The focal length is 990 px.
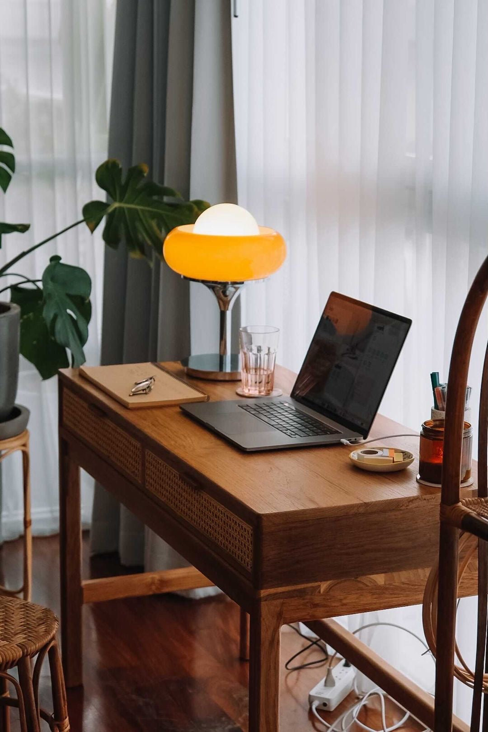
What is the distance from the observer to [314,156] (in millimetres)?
2520

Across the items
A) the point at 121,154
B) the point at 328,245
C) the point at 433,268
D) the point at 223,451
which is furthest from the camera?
the point at 121,154

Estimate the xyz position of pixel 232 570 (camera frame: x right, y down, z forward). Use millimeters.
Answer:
(-18, 314, 1521)

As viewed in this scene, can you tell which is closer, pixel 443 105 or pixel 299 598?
pixel 299 598

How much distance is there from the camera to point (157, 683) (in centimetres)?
241

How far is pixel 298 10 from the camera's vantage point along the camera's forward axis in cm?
251

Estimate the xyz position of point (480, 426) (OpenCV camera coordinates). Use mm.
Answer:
(311, 80, 1304)

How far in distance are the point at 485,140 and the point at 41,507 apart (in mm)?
2093

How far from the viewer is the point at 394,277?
2240 millimetres

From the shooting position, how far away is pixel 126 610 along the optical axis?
281 centimetres

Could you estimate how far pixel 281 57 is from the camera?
8.61ft

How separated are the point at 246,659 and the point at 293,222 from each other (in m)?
1.15

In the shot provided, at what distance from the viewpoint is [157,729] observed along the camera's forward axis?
87.0 inches

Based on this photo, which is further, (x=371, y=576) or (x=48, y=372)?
(x=48, y=372)

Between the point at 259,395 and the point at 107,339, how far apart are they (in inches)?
45.9

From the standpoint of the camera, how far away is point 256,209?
282 centimetres

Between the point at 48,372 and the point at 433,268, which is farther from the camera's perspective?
the point at 48,372

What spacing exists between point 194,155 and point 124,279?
1.71 feet

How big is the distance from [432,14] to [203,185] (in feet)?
3.12

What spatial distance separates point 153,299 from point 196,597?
0.89 metres

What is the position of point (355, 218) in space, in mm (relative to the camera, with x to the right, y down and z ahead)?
(267, -352, 2371)

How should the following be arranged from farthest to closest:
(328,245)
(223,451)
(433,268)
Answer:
(328,245), (433,268), (223,451)

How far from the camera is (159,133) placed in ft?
9.55
